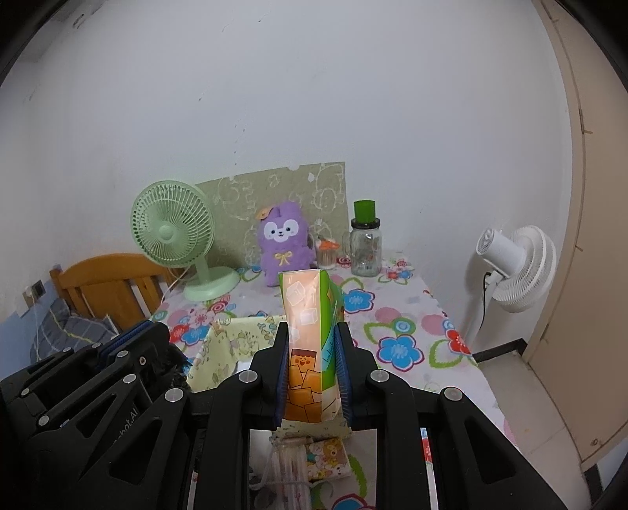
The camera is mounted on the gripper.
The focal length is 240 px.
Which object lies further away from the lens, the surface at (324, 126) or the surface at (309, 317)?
the surface at (324, 126)
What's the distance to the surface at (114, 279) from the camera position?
73.4 centimetres
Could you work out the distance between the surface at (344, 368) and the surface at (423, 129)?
71.9 centimetres
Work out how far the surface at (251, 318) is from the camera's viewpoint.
34.2 centimetres
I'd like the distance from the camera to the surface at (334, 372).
10.3 centimetres
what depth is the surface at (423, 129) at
56.1 centimetres
